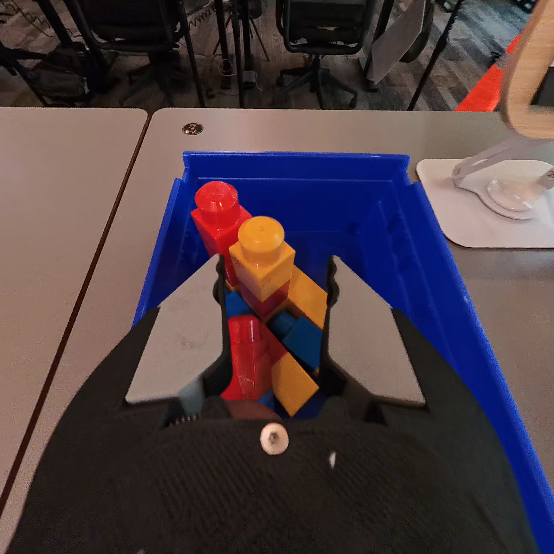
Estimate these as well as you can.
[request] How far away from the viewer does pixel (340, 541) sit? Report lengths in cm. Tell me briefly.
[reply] The distance from the camera to pixel (340, 541) is 3.8 centimeters.
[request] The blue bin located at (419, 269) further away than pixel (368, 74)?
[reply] No.
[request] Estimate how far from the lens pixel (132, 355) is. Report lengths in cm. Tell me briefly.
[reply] Looking through the camera, pixel (132, 355) is about 7.2 centimeters away.
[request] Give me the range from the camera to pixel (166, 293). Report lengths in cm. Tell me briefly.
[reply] Seen from the camera, pixel (166, 293) lies at a depth of 16.8 centimeters.
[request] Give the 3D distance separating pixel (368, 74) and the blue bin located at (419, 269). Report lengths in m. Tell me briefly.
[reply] The distance of pixel (368, 74) from the blue bin located at (419, 269) is about 2.573 meters.
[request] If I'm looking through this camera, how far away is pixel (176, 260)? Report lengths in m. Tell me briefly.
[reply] The range from the camera to pixel (176, 260) is 0.185 meters.
